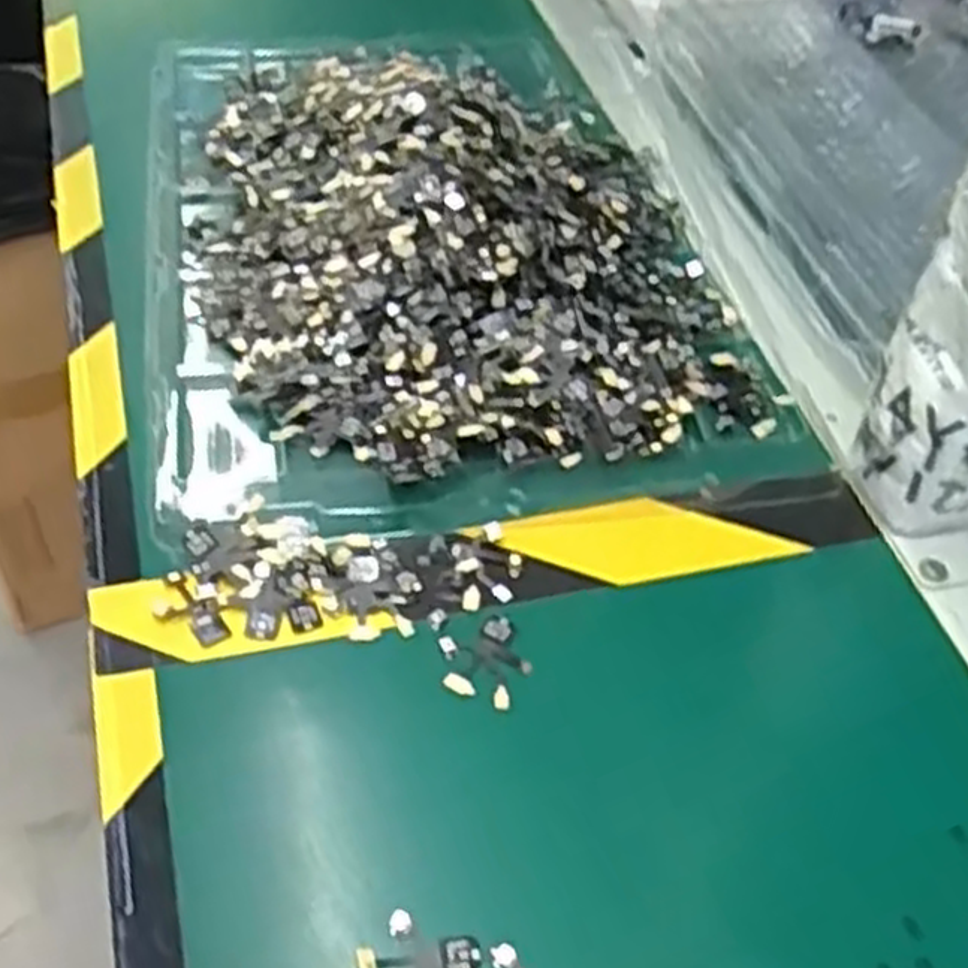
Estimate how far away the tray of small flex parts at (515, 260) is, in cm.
53.1
